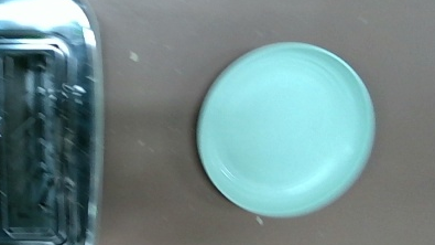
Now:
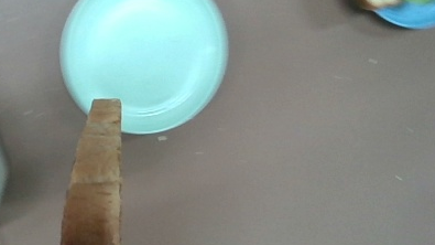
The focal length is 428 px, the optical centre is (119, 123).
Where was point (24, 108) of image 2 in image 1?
[139, 137]
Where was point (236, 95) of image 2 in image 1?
[351, 205]
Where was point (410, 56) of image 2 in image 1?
out of view
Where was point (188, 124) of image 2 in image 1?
[292, 216]
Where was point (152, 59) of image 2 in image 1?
[286, 137]
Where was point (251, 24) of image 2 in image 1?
[395, 141]
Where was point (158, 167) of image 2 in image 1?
out of view
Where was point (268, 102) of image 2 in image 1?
[380, 224]
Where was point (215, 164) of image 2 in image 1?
out of view
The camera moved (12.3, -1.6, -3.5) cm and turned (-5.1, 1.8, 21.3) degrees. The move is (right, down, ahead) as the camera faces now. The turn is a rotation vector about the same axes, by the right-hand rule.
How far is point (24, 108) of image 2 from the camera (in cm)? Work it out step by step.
Same point in image 1: (139, 137)
Lens distortion: small
With the camera's turn undone = (139, 137) rotated by (5.1, -1.8, -21.3) degrees = (123, 94)
Disparity in x = 123 - 24 = 99 px
Pixels from centre = 123 - 119 = 4 px
Depth = (focal length · move right - pixels from centre · move ahead) / disparity = (428 · 12.3 - 4 · (-3.5)) / 99 = (5264.4 - (-14)) / 99 = 5278.4 / 99 = 53.3 cm
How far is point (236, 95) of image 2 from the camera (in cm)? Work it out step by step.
Same point in image 1: (351, 205)
Lens distortion: small
With the camera's turn undone = (351, 205) rotated by (5.1, -1.8, -21.3) degrees = (340, 81)
Disparity in x = 340 - 236 = 104 px
Pixels from centre = 340 - 119 = 221 px
Depth = (focal length · move right - pixels from centre · move ahead) / disparity = (428 · 12.3 - 221 · (-3.5)) / 104 = (5264.4 - (-773.5)) / 104 = 6037.9 / 104 = 58.1 cm
